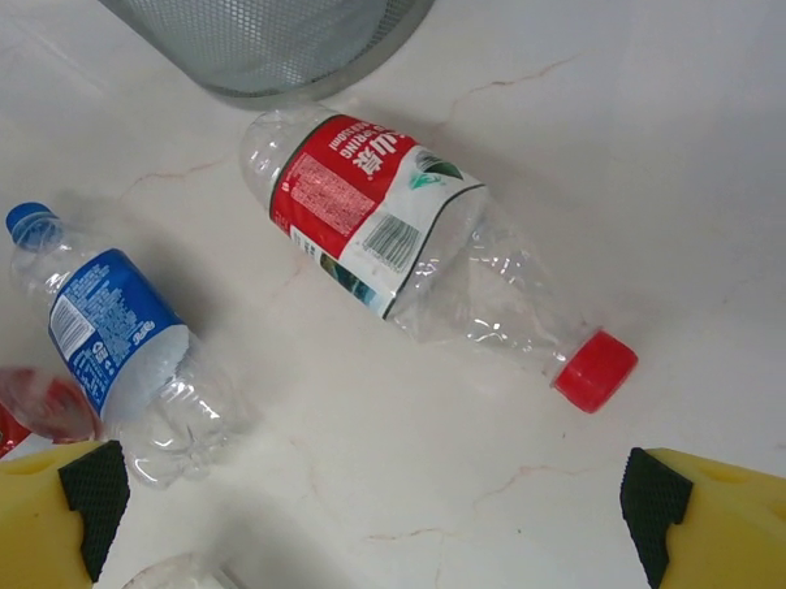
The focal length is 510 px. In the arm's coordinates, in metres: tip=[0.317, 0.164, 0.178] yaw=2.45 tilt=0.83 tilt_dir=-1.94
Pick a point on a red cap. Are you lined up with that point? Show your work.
Red cap: at (601, 364)
Where the gripper would land, going straight down: (484, 458)
Error right in the picture ≈ 0.052 m
Error up in the picture ≈ 0.036 m
Picture right, in the arm's axes = (cos(yaw), sin(yaw)) = (cos(2.45), sin(2.45)) = (-0.770, 0.638)
Picture up, in the arm's axes = (-sin(yaw), cos(yaw)) = (-0.638, -0.770)
Move = error right × picture right + error up × picture up = 0.052 × (-0.770, 0.638) + 0.036 × (-0.638, -0.770) = (-0.063, 0.005) m
New position = tip + move = (0.317, 0.164) + (-0.063, 0.005) = (0.254, 0.169) m
Distance to move = √((-0.063)² + 0.005²) = 0.063 m
Lined up (within 0.02 m)? 0.063 ≥ 0.02, so no
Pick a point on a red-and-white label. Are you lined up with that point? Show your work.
Red-and-white label: at (359, 196)
Where the gripper would land, going straight down: (484, 458)
Error right in the picture ≈ -0.048 m
Error up in the picture ≈ 0.124 m
Picture right, in the arm's axes = (cos(yaw), sin(yaw)) = (cos(2.45), sin(2.45)) = (-0.770, 0.638)
Picture up, in the arm's axes = (-sin(yaw), cos(yaw)) = (-0.638, -0.770)
Move = error right × picture right + error up × picture up = -0.048 × (-0.770, 0.638) + 0.124 × (-0.638, -0.770) = (-0.042, -0.126) m
New position = tip + move = (0.317, 0.164) + (-0.042, -0.126) = (0.275, 0.038) m
Distance to move = √((-0.042)² + (-0.126)²) = 0.133 m
Lined up (within 0.02 m)? 0.133 ≥ 0.02, so no
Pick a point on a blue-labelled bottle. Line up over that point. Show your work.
Blue-labelled bottle: at (163, 398)
Where the gripper would land, going straight down: (484, 458)
Error right in the picture ≈ -0.168 m
Error up in the picture ≈ 0.029 m
Picture right, in the arm's axes = (cos(yaw), sin(yaw)) = (cos(2.45), sin(2.45)) = (-0.770, 0.638)
Picture up, in the arm's axes = (-sin(yaw), cos(yaw)) = (-0.638, -0.770)
Move = error right × picture right + error up × picture up = -0.168 × (-0.770, 0.638) + 0.029 × (-0.638, -0.770) = (0.111, -0.130) m
New position = tip + move = (0.317, 0.164) + (0.111, -0.130) = (0.428, 0.034) m
Distance to move = √(0.111² + (-0.130)²) = 0.171 m
Lined up before the move (within 0.02 m)? 0.171 ≥ 0.02, so no
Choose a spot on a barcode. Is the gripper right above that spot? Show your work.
Barcode: at (70, 327)
Where the gripper would land, going straight down: (484, 458)
Error right in the picture ≈ -0.227 m
Error up in the picture ≈ 0.070 m
Picture right, in the arm's axes = (cos(yaw), sin(yaw)) = (cos(2.45), sin(2.45)) = (-0.770, 0.638)
Picture up, in the arm's axes = (-sin(yaw), cos(yaw)) = (-0.638, -0.770)
Move = error right × picture right + error up × picture up = -0.227 × (-0.770, 0.638) + 0.070 × (-0.638, -0.770) = (0.130, -0.199) m
New position = tip + move = (0.317, 0.164) + (0.130, -0.199) = (0.447, -0.035) m
Distance to move = √(0.130² + (-0.199)²) = 0.238 m
Lined up (within 0.02 m)? 0.238 ≥ 0.02, so no
